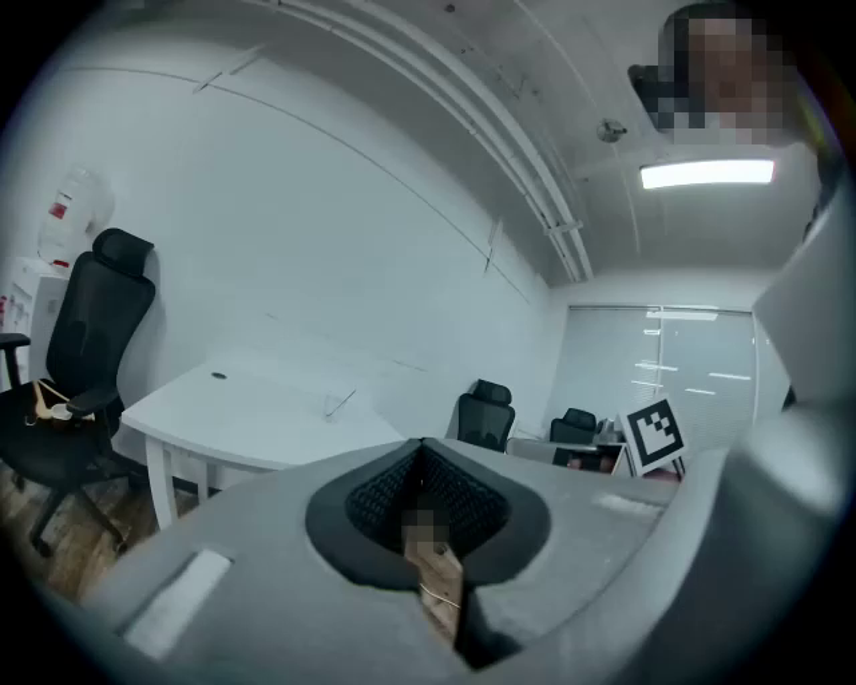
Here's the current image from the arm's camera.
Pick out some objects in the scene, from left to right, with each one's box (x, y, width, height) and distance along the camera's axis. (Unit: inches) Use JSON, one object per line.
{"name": "black office chair", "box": [457, 380, 58, 72], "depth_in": 60.6}
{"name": "black office chair", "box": [550, 408, 47, 36], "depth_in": 66.0}

